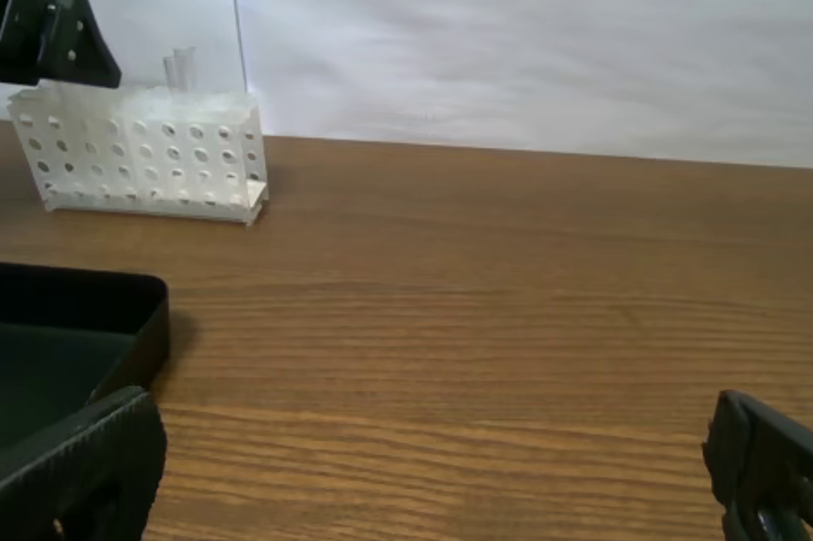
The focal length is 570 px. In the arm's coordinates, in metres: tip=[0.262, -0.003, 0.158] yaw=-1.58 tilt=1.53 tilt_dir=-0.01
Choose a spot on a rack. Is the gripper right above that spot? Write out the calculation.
Rack: at (143, 152)
Spot straight below the gripper: below the image
Offset right in the image ≈ -0.227 m
Offset up in the image ≈ 0.343 m
Image right, in the arm's axes = (cos(yaw), sin(yaw)) = (cos(-1.58), sin(-1.58)) = (-0.009, -1.000)
Image up, in the arm's axes = (-sin(yaw), cos(yaw)) = (1.000, -0.009)
Move = offset right * image right + offset up * image up = -0.227 * (-0.009, -1.000) + 0.343 * (1.000, -0.009) = (0.345, 0.224) m
Target = tip + move = (0.262, -0.003) + (0.345, 0.224) = (0.607, 0.221) m
Distance to move = sqrt(0.345^2 + 0.224^2) = 0.411 m
Lined up (within 0.02 m)? 0.411 >= 0.02, so no
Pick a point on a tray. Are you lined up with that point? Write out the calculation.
Tray: at (6, 359)
Spot straight below the gripper: below the image
Offset right in the image ≈ -0.243 m
Offset up in the image ≈ 0.173 m
Image right, in the arm's axes = (cos(yaw), sin(yaw)) = (cos(-1.58), sin(-1.58)) = (-0.009, -1.000)
Image up, in the arm's axes = (-sin(yaw), cos(yaw)) = (1.000, -0.009)
Move = offset right * image right + offset up * image up = -0.243 * (-0.009, -1.000) + 0.173 * (1.000, -0.009) = (0.175, 0.241) m
Target = tip + move = (0.262, -0.003) + (0.175, 0.241) = (0.437, 0.238) m
Distance to move = sqrt(0.175^2 + 0.241^2) = 0.298 m
Lined up (within 0.02 m)? 0.298 >= 0.02, so no
